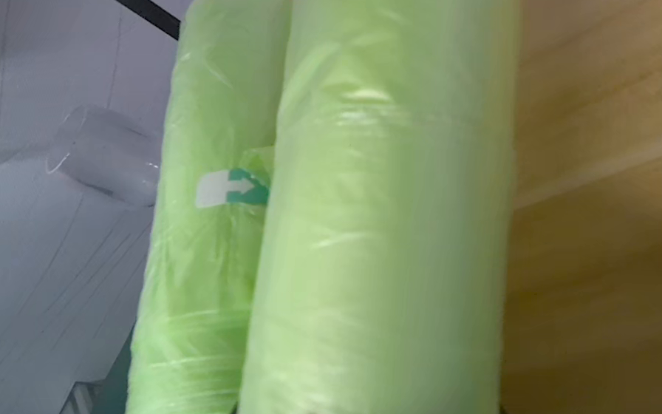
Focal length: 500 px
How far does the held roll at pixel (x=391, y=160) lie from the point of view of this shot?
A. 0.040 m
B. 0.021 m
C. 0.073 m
C. 0.073 m
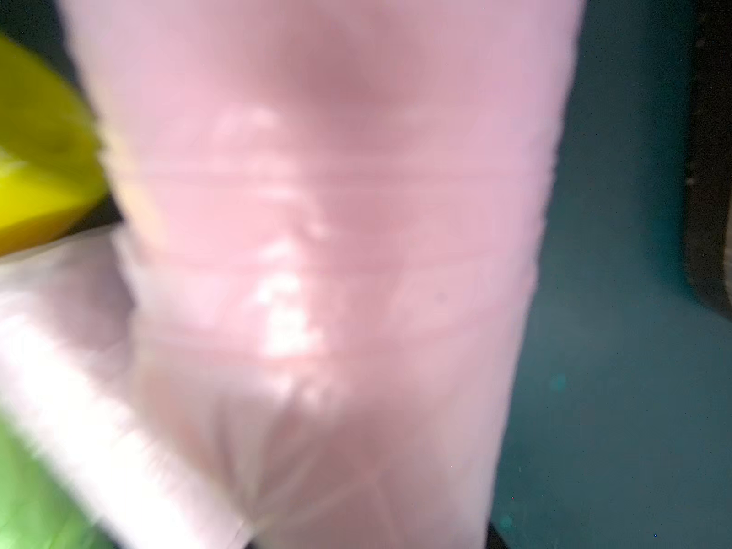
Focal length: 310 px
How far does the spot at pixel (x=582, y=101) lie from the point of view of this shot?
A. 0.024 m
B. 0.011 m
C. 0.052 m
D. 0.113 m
D. 0.113 m
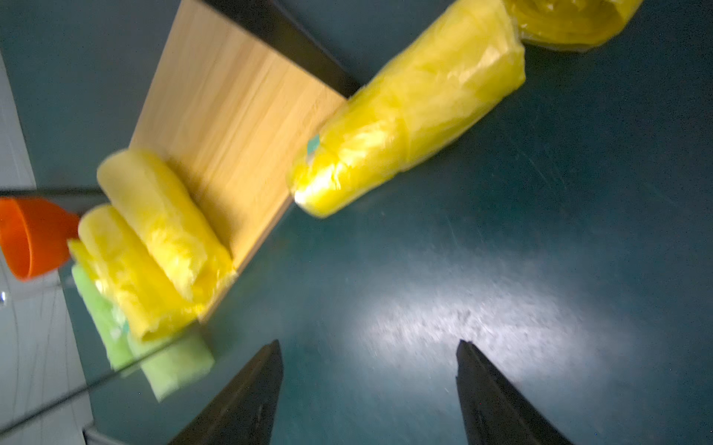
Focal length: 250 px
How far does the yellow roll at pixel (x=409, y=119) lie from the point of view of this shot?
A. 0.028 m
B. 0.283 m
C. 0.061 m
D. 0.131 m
D. 0.131 m
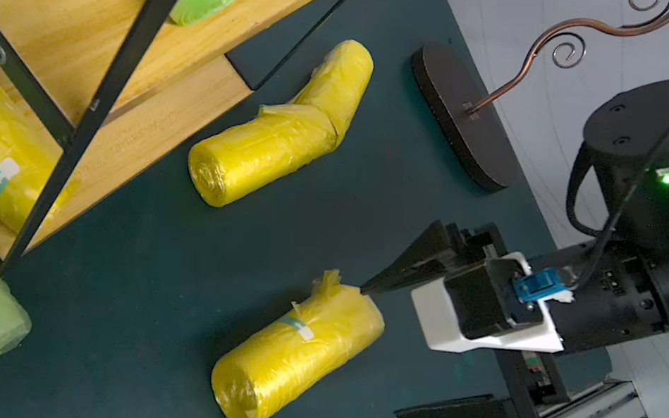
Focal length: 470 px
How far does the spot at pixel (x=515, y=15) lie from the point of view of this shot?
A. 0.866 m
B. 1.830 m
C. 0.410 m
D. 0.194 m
A. 0.866 m
